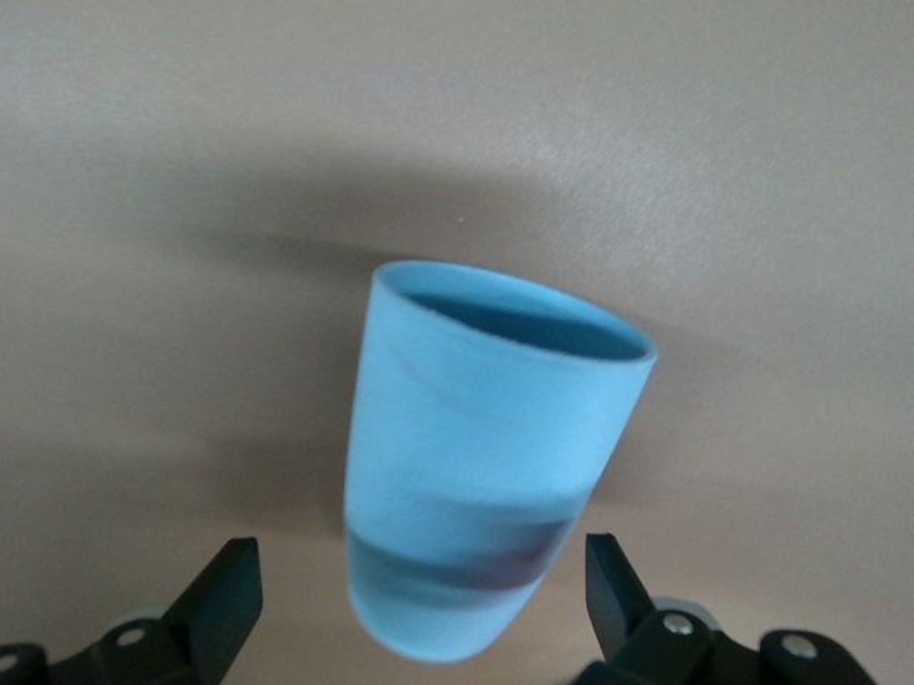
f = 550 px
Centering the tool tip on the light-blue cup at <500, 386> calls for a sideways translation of 0.7in right.
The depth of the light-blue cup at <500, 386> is 4.6in.
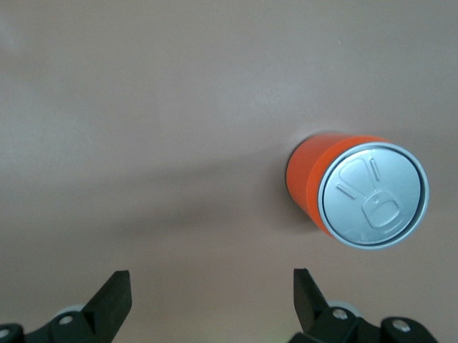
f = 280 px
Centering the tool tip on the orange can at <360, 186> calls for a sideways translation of 8.0in right.
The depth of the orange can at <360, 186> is 16.0in.
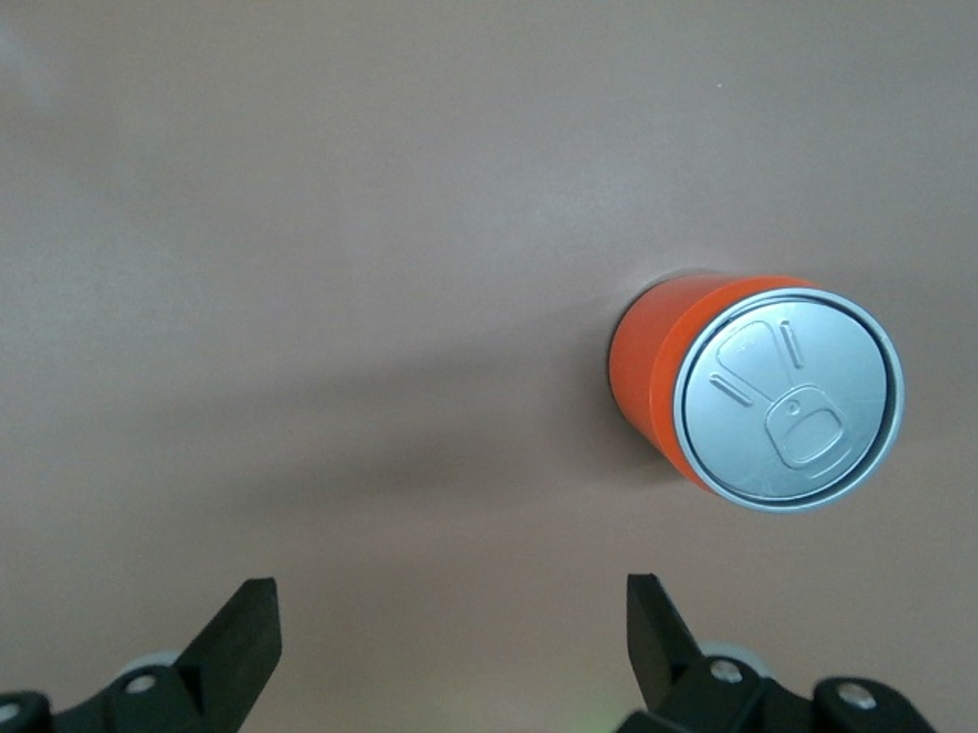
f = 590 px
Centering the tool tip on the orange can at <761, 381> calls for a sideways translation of 8.0in right.
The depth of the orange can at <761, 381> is 16.4in.
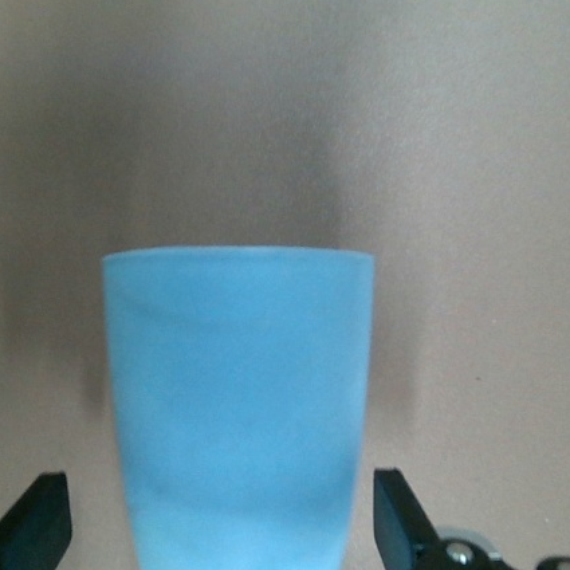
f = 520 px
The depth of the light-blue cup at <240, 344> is 5.5in.
